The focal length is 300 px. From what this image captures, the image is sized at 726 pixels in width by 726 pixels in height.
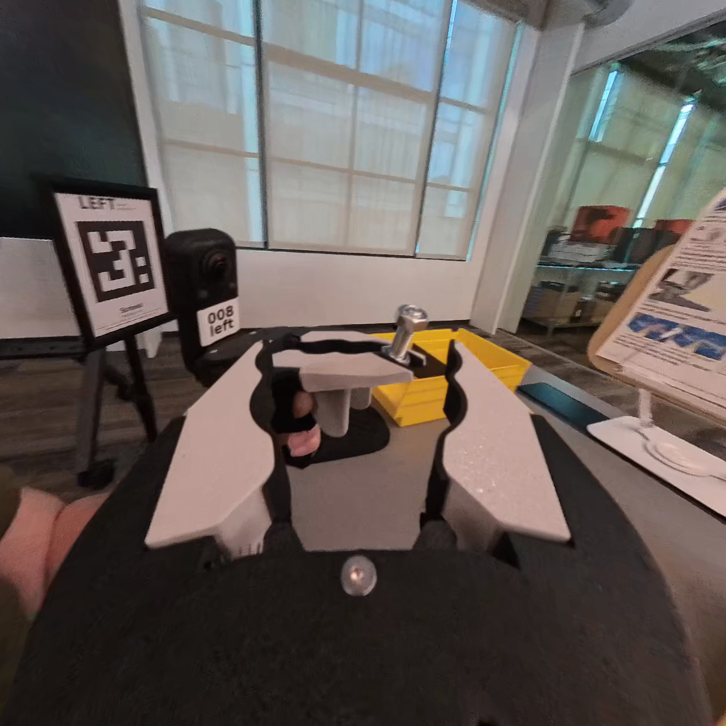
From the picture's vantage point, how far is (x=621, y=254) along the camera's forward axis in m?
3.656

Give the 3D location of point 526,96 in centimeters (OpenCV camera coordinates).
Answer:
(157.6, -256.3, 293.5)

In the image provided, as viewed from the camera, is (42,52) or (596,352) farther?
(42,52)

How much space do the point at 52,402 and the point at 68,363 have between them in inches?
21.12

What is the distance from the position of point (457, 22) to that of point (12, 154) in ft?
11.016

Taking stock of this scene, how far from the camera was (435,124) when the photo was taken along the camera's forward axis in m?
2.843

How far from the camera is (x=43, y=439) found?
1417mm

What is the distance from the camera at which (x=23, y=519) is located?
9.88 inches

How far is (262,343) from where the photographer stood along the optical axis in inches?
4.89

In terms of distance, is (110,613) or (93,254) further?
(93,254)

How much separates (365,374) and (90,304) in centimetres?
70.1

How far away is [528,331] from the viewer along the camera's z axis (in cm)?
380.5

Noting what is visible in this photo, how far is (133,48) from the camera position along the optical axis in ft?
6.303

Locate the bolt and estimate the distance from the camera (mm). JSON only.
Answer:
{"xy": [406, 334], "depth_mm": 166}

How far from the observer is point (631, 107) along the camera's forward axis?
3.576 m

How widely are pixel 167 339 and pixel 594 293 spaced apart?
195.70 inches

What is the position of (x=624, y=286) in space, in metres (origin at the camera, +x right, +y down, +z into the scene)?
(3.324, -0.978, 3.872)

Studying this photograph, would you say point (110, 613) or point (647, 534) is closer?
point (110, 613)

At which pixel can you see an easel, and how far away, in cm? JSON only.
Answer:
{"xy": [111, 259], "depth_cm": 62.9}
